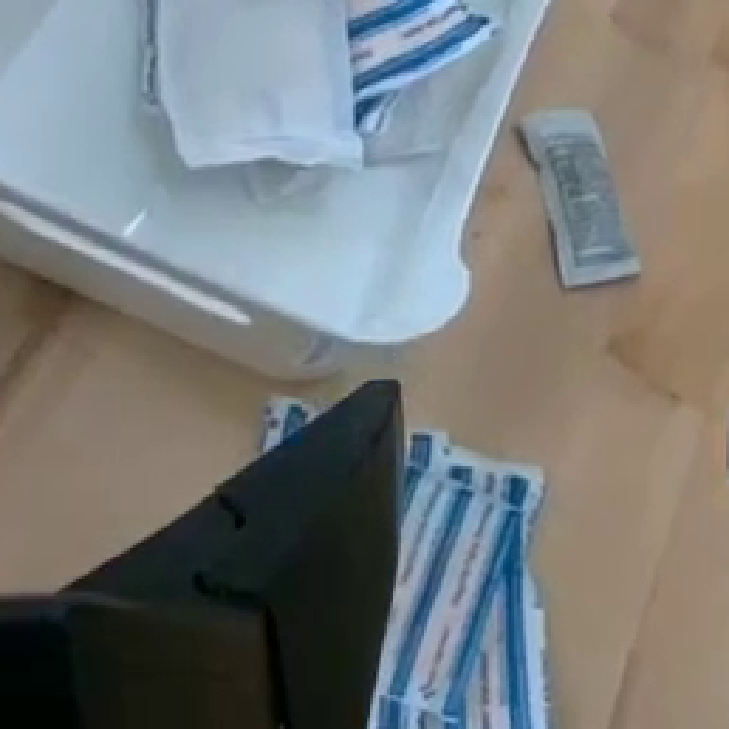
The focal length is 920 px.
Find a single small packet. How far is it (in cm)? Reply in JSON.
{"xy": [575, 196], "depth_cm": 31.2}
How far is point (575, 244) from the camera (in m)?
0.306
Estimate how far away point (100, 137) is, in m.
0.259
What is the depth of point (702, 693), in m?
0.275
